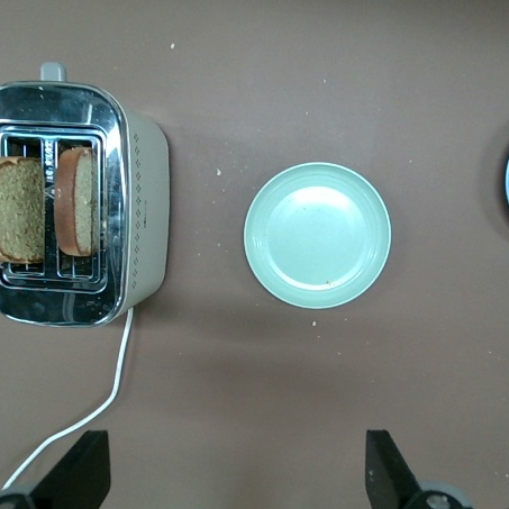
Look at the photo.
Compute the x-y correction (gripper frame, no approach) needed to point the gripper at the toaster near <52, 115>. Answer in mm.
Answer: Left 199 mm, then up 194 mm.
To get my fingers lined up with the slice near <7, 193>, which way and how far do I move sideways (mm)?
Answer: Left 238 mm.
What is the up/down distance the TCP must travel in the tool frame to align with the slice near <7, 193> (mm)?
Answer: Up 117 mm.
